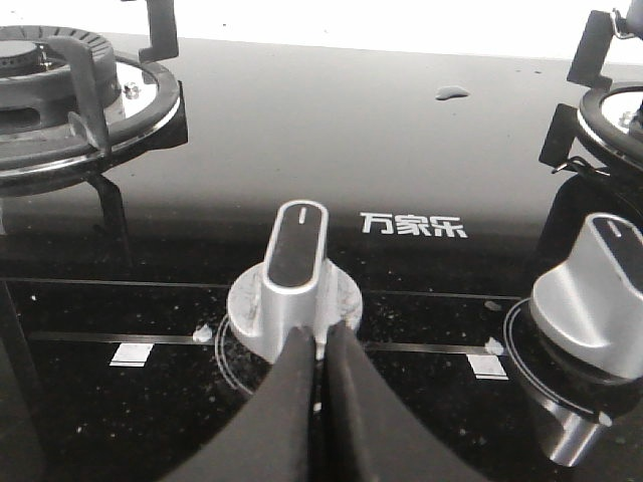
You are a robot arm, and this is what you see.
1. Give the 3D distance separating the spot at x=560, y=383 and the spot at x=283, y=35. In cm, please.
The distance is about 46.7 centimeters.
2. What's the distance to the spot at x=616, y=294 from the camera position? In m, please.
I'd say 0.144 meters.
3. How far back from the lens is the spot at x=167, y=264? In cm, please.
Approximately 19.9 centimeters.
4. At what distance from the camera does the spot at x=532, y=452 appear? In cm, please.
About 14.2 centimeters.
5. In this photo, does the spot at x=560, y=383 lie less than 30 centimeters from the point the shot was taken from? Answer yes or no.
Yes
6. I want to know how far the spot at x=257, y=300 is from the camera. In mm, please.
It's 153 millimeters away.
